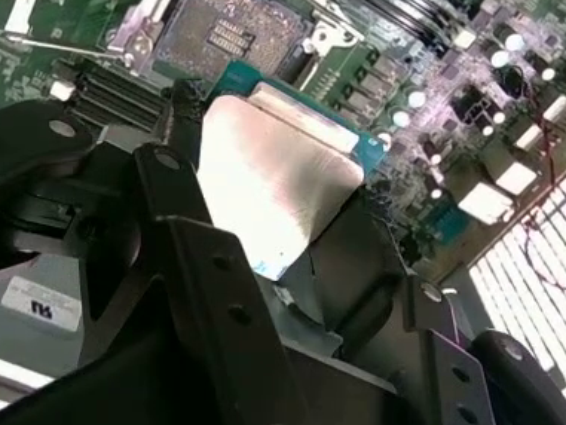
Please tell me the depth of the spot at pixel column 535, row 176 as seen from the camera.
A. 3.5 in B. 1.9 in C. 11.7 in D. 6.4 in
C
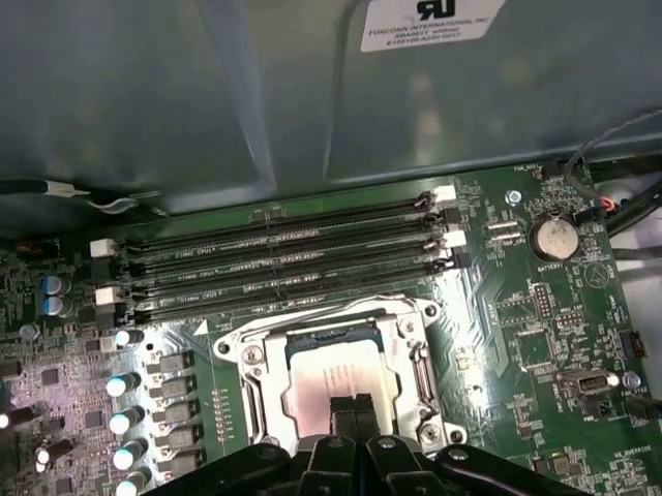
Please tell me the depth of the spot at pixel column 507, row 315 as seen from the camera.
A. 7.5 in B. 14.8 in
A
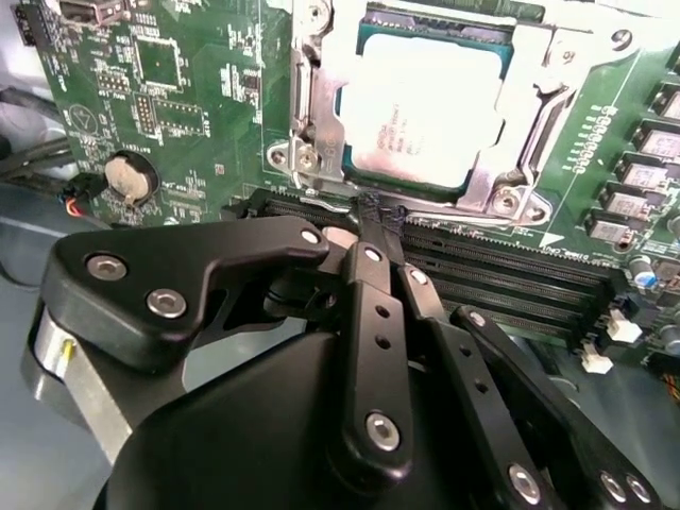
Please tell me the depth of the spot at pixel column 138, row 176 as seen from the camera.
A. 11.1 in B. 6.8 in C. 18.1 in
B
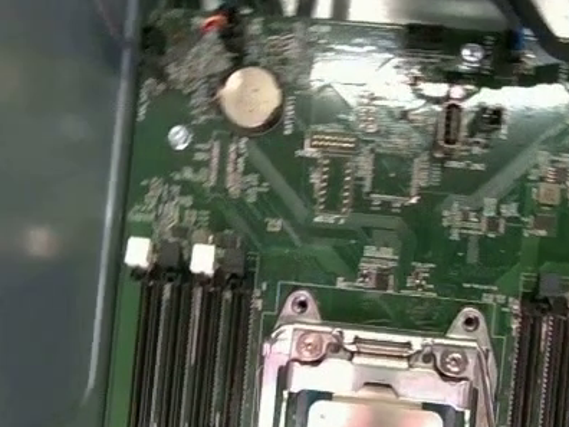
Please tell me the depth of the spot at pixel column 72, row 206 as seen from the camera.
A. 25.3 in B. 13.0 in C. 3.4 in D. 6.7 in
D
